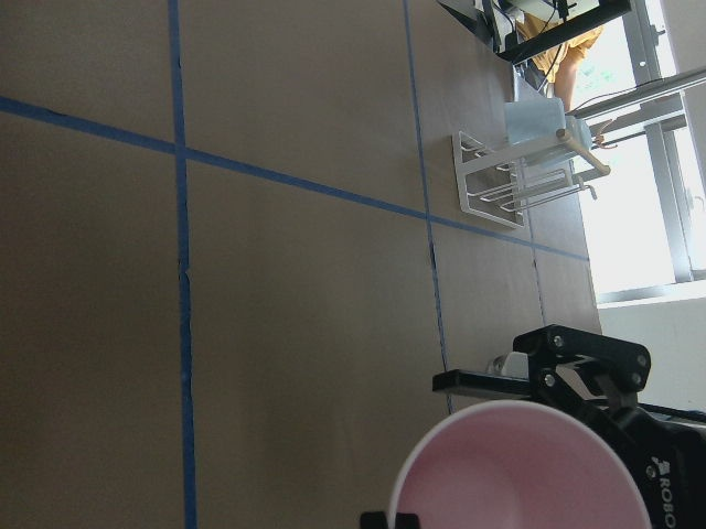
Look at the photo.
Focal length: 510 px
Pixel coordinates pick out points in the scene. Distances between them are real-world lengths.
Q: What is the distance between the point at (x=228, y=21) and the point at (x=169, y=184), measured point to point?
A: 7.5in
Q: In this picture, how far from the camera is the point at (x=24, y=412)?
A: 12.2in
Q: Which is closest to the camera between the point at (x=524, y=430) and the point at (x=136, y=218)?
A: the point at (x=524, y=430)
